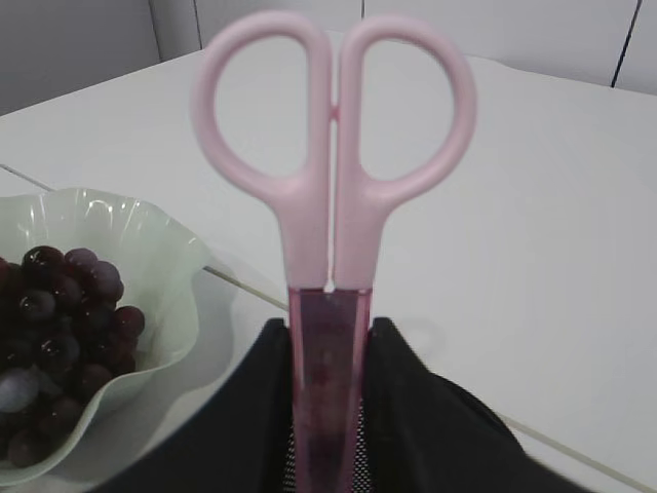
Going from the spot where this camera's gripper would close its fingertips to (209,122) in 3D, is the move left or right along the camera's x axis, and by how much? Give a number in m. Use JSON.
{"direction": "left", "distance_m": 0.022}

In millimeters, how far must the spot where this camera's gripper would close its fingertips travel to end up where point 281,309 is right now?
215

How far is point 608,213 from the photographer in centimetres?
42.4

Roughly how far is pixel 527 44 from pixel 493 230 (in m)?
0.447

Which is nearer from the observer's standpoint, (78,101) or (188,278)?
(188,278)

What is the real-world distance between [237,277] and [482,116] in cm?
37.2

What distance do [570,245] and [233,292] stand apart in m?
0.255

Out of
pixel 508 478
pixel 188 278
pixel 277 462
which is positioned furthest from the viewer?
pixel 188 278

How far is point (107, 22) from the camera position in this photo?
1.053 meters

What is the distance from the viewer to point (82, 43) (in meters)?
1.028

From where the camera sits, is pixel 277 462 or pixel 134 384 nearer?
pixel 277 462

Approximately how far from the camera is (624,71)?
68.0 centimetres

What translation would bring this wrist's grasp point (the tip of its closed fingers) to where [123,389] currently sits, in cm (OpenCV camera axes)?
(-9.3, 4.9, 11.1)

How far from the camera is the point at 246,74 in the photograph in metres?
0.709

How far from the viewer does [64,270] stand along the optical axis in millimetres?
253

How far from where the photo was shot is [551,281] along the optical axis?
35.3 cm

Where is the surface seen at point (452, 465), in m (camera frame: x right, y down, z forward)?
(0.015, 0.030, 0.064)

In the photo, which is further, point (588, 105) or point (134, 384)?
point (588, 105)

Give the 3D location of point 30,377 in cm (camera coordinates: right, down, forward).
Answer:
(-13.0, 6.5, 22.1)

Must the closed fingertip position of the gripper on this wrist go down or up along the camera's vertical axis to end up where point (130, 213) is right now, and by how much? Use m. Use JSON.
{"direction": "up", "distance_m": 0.035}

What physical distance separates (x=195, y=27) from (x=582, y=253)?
3.143 feet

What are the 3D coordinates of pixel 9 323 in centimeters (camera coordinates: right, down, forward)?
(-14.3, 4.2, 22.6)

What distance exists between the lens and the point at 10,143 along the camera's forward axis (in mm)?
538

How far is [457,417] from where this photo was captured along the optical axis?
7.7cm

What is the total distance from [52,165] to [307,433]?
471 mm

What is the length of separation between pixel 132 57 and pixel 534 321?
42.69 inches

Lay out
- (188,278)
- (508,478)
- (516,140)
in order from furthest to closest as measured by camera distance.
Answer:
1. (516,140)
2. (188,278)
3. (508,478)
